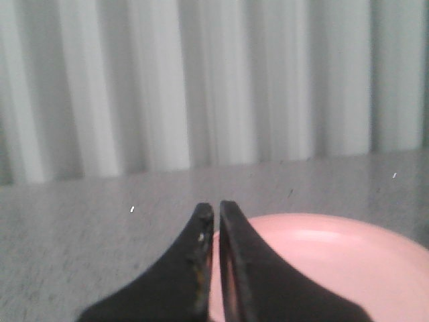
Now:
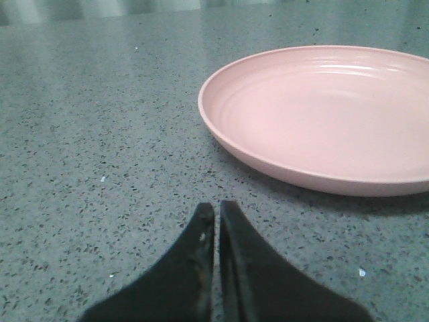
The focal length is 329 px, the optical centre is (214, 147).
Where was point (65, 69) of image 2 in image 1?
[64, 232]
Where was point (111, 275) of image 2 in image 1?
out of view
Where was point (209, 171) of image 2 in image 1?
out of view
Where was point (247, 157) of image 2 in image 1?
out of view
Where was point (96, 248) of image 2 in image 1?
out of view
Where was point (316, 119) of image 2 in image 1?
hidden
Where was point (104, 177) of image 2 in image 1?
out of view
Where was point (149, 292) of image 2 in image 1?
on the gripper
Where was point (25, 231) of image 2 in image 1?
out of view
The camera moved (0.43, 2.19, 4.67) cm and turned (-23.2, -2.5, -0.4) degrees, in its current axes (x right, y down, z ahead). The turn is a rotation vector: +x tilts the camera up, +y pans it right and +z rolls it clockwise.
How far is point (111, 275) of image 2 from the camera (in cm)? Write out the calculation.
In image 1: out of view, so can't triangulate
Depth by eye ≈ 15.8 cm
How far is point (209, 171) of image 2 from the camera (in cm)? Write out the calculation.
In image 1: out of view, so can't triangulate
Depth by eye ≈ 21.9 cm
